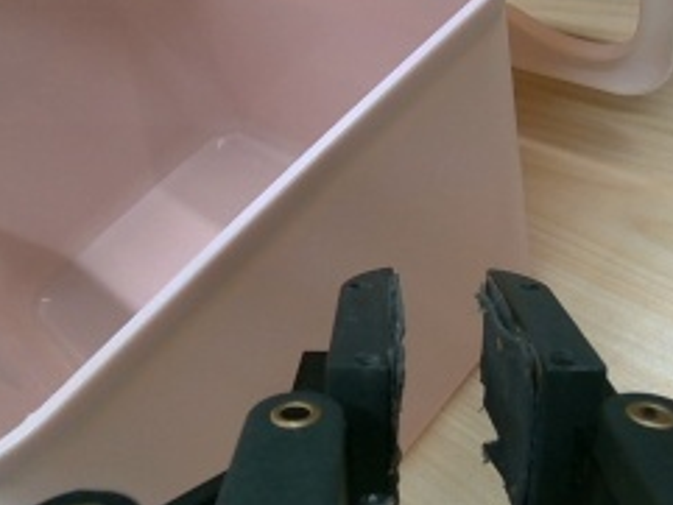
what is distance of pixel (191, 6) to the camera
Measure in cm.
28.7 cm
Compute the norm of the vector from pixel (191, 6) to pixel (453, 442). Measure in cm.
22.3 cm
Which of pixel (646, 99) and pixel (453, 442) is the camera farther from?
pixel (646, 99)
What distance separates pixel (646, 99) from pixel (568, 57), in cm?
4.3 cm
Which is nearer to us in this shot, pixel (146, 419) or pixel (470, 182)?
pixel (146, 419)
How much distance separates the camera from pixel (568, 57), in cm?
24.9 cm
Is pixel (529, 419) out past 4 cm from the camera?
yes
